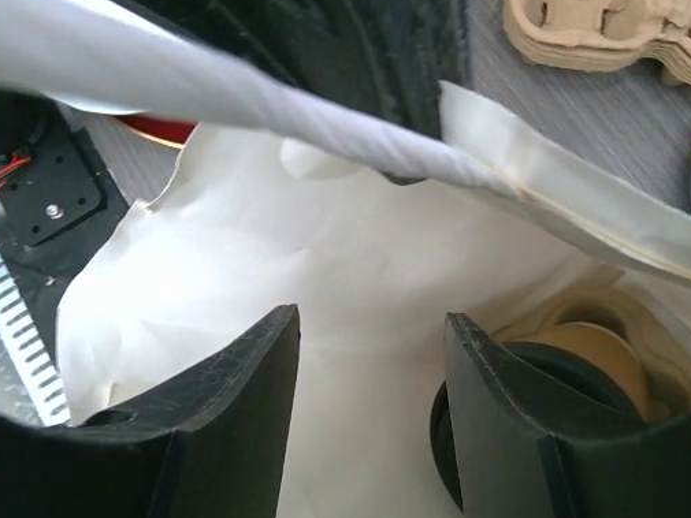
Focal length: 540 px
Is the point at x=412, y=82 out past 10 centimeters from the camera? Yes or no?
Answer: no
